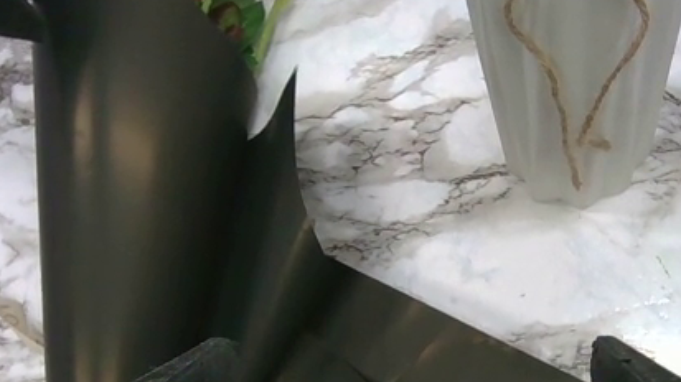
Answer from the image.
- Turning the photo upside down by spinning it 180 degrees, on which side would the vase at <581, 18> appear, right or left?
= left
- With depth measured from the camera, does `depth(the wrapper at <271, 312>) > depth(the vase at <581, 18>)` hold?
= yes
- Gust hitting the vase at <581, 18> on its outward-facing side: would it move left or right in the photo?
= left
